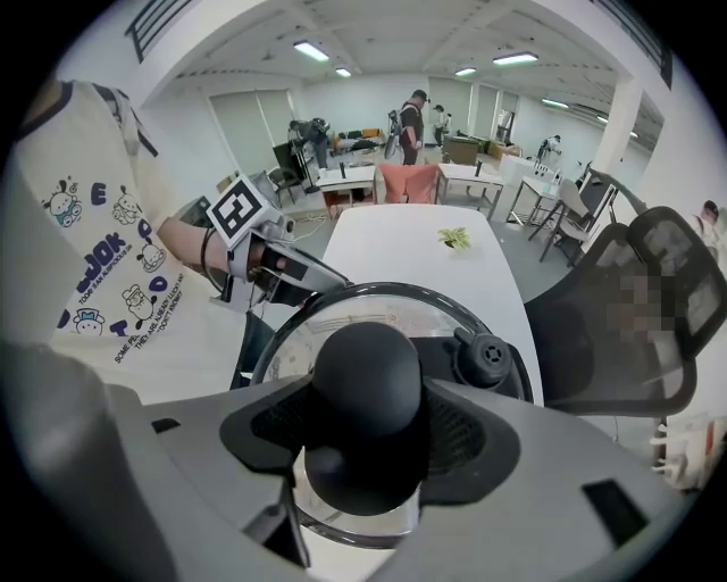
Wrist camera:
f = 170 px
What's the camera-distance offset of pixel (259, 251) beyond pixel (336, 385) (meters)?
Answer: ~0.09 m
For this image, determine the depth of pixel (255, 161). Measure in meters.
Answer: ~2.81 m
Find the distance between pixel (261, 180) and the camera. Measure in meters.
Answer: ~2.39 m
